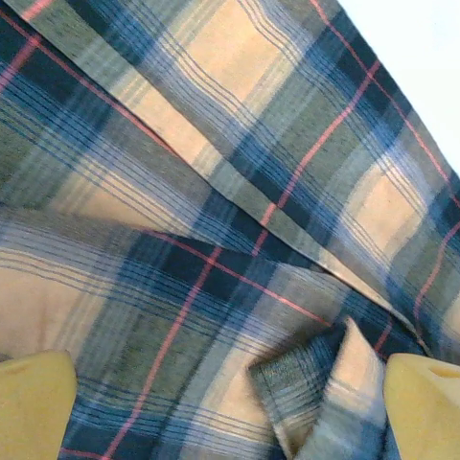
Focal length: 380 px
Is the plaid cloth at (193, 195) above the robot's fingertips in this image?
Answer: Yes.
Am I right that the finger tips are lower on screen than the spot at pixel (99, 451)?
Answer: No.
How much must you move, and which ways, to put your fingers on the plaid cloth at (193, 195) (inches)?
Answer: Travel 0.7 inches left, 0.3 inches up and 4.0 inches forward.
